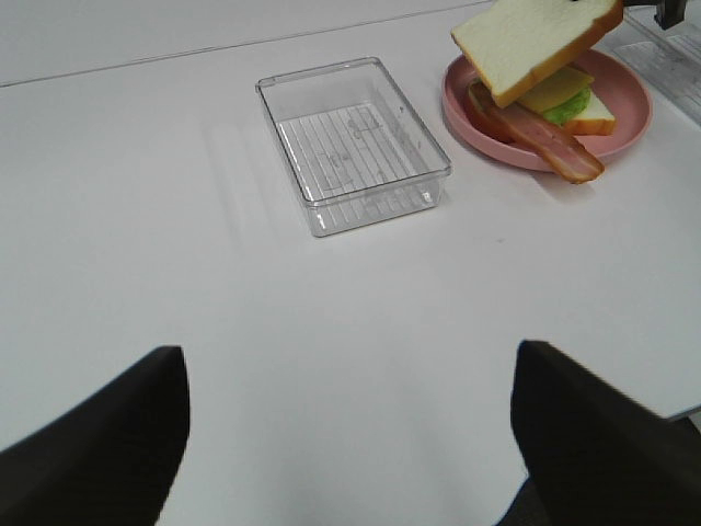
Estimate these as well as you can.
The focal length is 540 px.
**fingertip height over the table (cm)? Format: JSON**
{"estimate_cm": 24.7}

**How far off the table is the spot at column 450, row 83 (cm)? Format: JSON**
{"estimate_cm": 2.2}

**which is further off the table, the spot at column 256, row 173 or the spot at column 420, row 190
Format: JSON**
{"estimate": "spot at column 420, row 190"}

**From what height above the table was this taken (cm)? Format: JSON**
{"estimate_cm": 35.9}

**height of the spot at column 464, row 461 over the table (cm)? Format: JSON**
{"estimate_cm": 0.0}

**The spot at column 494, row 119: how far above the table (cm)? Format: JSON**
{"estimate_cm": 3.2}

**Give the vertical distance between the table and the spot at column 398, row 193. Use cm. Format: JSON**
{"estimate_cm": 2.9}

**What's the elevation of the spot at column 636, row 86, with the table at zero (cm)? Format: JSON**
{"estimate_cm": 3.2}

